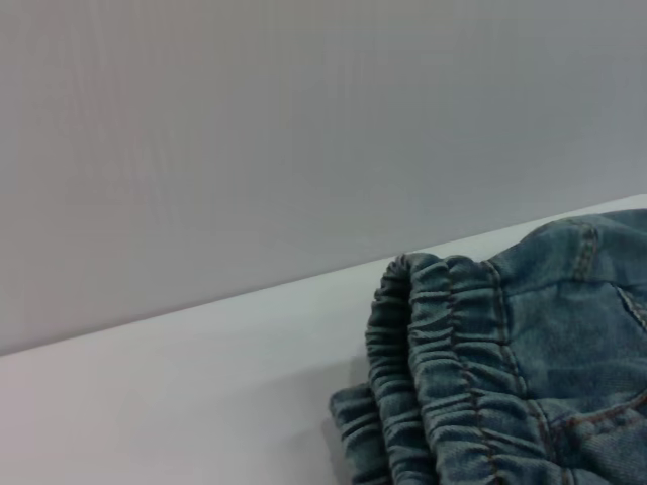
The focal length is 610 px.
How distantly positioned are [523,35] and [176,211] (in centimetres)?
19.4

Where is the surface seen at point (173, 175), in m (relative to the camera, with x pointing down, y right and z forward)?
(-0.033, -0.066, 0.286)

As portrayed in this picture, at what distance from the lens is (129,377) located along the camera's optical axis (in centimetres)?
29.6

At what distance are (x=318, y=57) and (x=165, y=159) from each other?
0.083m

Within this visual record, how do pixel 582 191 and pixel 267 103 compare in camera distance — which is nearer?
pixel 267 103

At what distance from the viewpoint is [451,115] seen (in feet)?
1.063

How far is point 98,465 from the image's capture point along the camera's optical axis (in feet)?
0.835

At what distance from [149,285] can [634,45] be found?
29.5 cm

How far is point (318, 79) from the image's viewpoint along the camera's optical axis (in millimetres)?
285

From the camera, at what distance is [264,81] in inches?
10.89

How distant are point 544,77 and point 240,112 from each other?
16.9 centimetres

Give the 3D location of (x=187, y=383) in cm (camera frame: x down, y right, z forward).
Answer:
(6.5, -6.1, 29.1)

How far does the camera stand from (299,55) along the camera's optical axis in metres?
0.276

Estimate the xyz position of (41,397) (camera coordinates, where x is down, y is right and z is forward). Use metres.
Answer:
(0.070, -0.127, 0.288)

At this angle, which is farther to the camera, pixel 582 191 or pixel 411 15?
pixel 582 191

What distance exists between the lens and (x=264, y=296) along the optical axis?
13.43 inches

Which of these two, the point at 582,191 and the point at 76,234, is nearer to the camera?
the point at 76,234

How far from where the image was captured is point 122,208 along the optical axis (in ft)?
0.941

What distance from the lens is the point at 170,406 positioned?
0.280 m

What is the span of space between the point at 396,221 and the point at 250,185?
3.67 inches

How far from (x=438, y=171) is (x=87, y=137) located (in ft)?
0.597
